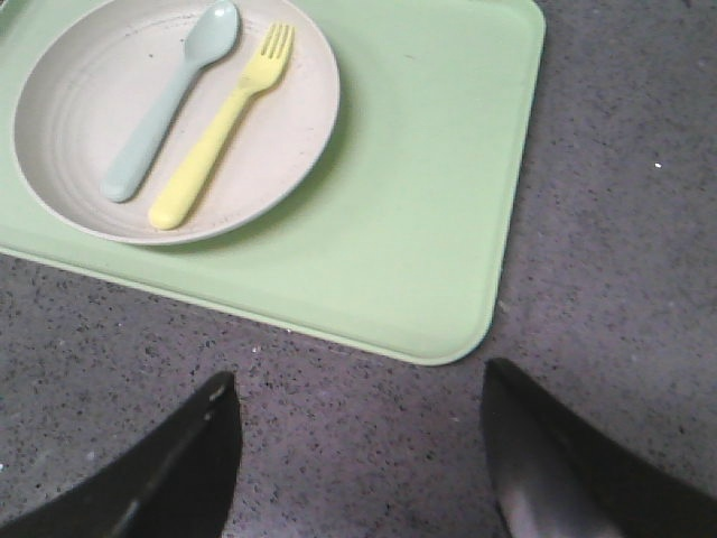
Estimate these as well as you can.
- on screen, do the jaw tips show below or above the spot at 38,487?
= above
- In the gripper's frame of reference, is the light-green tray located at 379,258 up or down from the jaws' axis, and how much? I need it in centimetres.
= down by 4.0
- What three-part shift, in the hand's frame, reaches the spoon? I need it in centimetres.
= left by 10.0, up by 7.8, forward by 30.1
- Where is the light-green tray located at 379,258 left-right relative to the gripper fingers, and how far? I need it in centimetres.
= right by 0.9
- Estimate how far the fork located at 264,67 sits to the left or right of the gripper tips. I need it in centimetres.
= left by 6.4
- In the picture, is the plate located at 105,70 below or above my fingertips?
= above
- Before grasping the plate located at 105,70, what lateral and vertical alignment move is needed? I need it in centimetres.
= left by 17.2, up by 5.7
